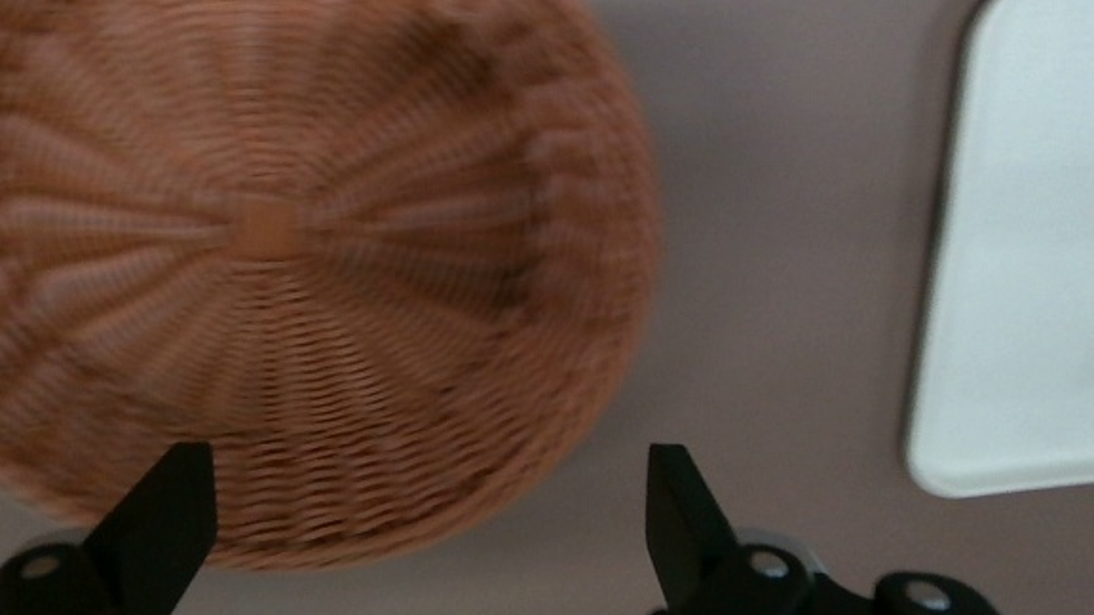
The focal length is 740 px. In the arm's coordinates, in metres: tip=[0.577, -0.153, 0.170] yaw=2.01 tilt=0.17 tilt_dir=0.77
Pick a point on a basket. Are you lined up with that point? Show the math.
Basket: pixel (261, 190)
Where the gripper would land: (439, 227)
Offset right in the picture ≈ -0.071 m
Offset up in the picture ≈ 0.018 m
Picture right, in the arm's axes = (cos(yaw), sin(yaw)) = (cos(2.01), sin(2.01)) = (-0.425, 0.905)
Picture up, in the arm's axes = (-sin(yaw), cos(yaw)) = (-0.905, -0.425)
Move = offset right × picture right + offset up × picture up = -0.071 × (-0.425, 0.905) + 0.018 × (-0.905, -0.425) = (0.014, -0.072) m
Goal = tip + move = (0.577, -0.153) + (0.014, -0.072) = (0.591, -0.225) m
Distance to move = √(0.014² + (-0.072)²) = 0.073 m
Lined up (within 0.02 m)? 0.073 ≥ 0.02, so no
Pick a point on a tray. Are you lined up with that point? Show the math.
Tray: pixel (1018, 230)
Where the gripper would land: (439, 227)
Offset right in the picture ≈ 0.267 m
Offset up in the picture ≈ -0.013 m
Picture right, in the arm's axes = (cos(yaw), sin(yaw)) = (cos(2.01), sin(2.01)) = (-0.425, 0.905)
Picture up, in the arm's axes = (-sin(yaw), cos(yaw)) = (-0.905, -0.425)
Move = offset right × picture right + offset up × picture up = 0.267 × (-0.425, 0.905) + (-0.013) × (-0.905, -0.425) = (-0.102, 0.247) m
Goal = tip + move = (0.577, -0.153) + (-0.102, 0.247) = (0.475, 0.094) m
Distance to move = √((-0.102)² + 0.247²) = 0.267 m
Lined up (within 0.02 m)? 0.267 ≥ 0.02, so no
